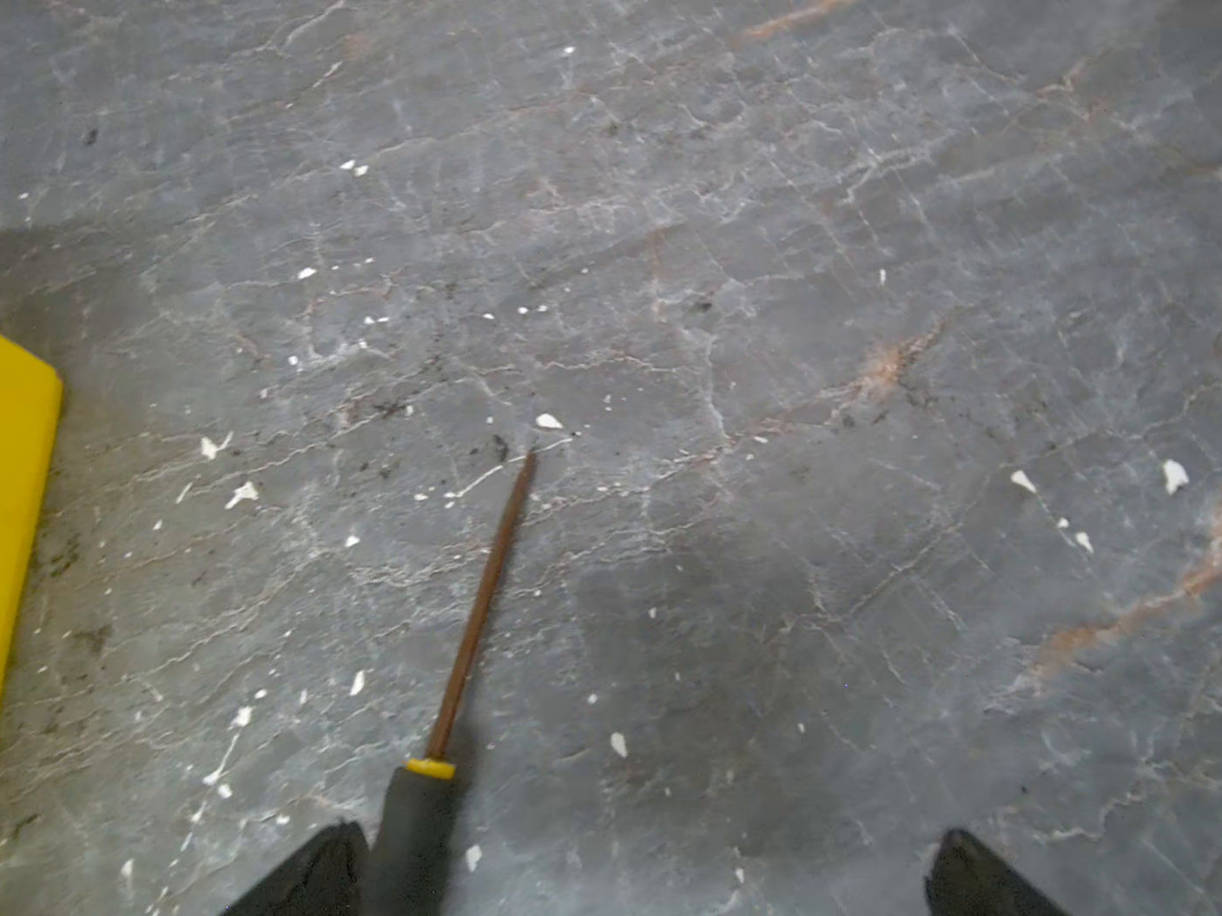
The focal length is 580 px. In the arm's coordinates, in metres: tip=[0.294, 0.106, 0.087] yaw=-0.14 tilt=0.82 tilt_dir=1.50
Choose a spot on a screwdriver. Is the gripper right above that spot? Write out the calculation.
Screwdriver: at (407, 866)
Spot straight below the gripper: (669, 804)
Offset right in the picture ≈ -0.070 m
Offset up in the picture ≈ -0.013 m
Picture right, in the arm's axes = (cos(yaw), sin(yaw)) = (cos(-0.14), sin(-0.14)) = (0.990, -0.140)
Picture up, in the arm's axes = (-sin(yaw), cos(yaw)) = (0.140, 0.990)
Move = offset right × picture right + offset up × picture up = -0.070 × (0.990, -0.140) + (-0.013) × (0.140, 0.990) = (-0.071, -0.003) m
Goal = tip + move = (0.294, 0.106) + (-0.071, -0.003) = (0.223, 0.103) m
Length of the move = √((-0.071)² + (-0.003)²) = 0.071 m
Lined up (within 0.02 m)? 0.071 ≥ 0.02, so no
